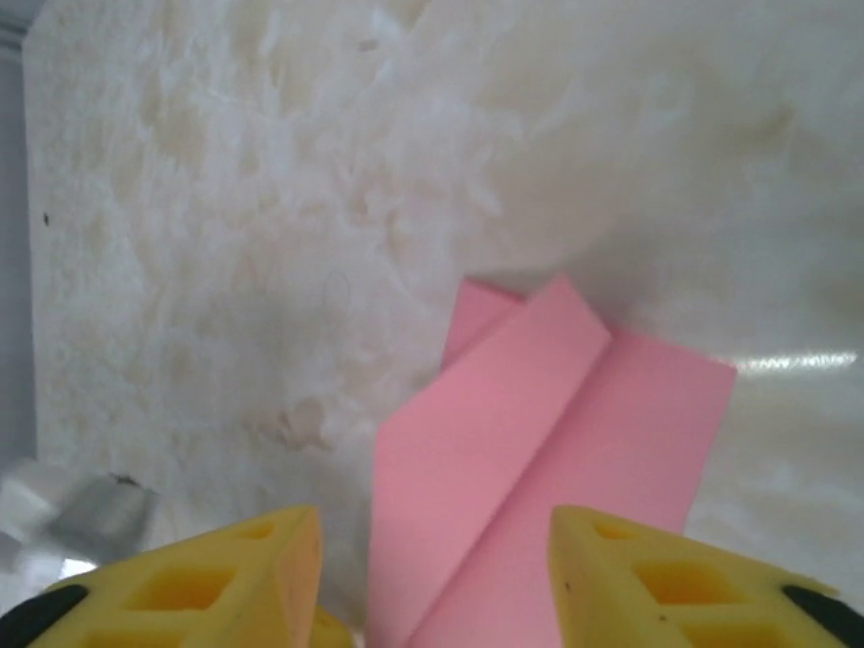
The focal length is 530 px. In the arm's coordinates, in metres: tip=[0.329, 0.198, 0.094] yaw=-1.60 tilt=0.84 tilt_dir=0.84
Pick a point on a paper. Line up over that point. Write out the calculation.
Paper: pixel (540, 459)
Going straight down, the gripper lands at: (621, 457)
Error right in the picture ≈ -0.027 m
Error up in the picture ≈ -0.004 m
Picture right, in the arm's axes = (cos(yaw), sin(yaw)) = (cos(-1.60), sin(-1.60)) = (-0.029, -1.000)
Picture up, in the arm's axes = (-sin(yaw), cos(yaw)) = (1.000, -0.029)
Move = error right × picture right + error up × picture up = -0.027 × (-0.029, -1.000) + (-0.004) × (1.000, -0.029) = (-0.003, 0.027) m
Target = tip + move = (0.329, 0.198) + (-0.003, 0.027) = (0.326, 0.225) m
Distance to move = √((-0.003)² + 0.027²) = 0.027 m
Lined up before moving (within 0.02 m)? 0.027 ≥ 0.02, so no
